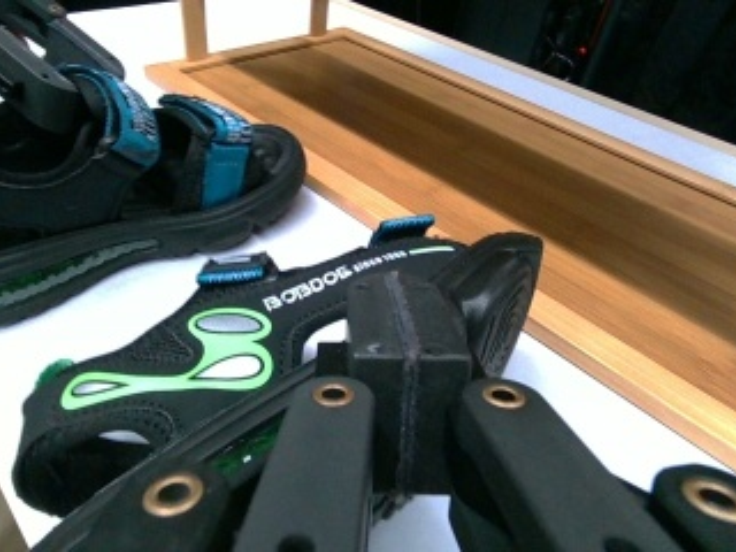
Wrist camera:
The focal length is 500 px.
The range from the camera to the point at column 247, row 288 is 14.4 cm.
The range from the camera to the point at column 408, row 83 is 43.7 cm.
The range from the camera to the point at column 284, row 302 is 13.1 cm.
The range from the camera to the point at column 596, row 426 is 20.5 cm.
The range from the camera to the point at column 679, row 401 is 20.7 cm.
